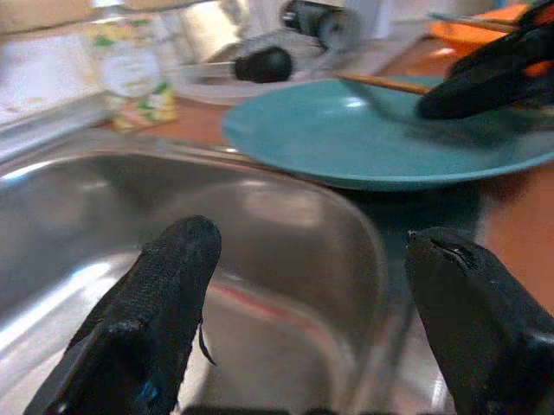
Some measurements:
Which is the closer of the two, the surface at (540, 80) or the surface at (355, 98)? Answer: The surface at (540, 80)
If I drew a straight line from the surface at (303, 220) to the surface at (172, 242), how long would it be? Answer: 0.188 m
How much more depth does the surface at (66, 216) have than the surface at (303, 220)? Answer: 0.107 m
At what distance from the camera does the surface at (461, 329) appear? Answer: 0.072 m
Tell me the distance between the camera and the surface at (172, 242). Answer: 0.080 m
